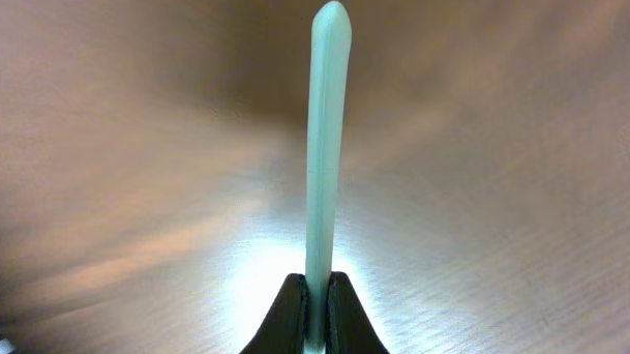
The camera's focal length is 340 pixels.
the surface at <447, 209> camera distance:
167 mm
the surface at <391, 337> observed depth:
181 mm
the surface at <538, 336> camera distance:
181 mm
depth to the surface at <613, 99>:
157 mm
straight-line distance the surface at <82, 9> to the surface at <167, 50>:
40 mm
depth to the surface at <148, 205>:
165 mm
range to the surface at <167, 50>:
150 mm
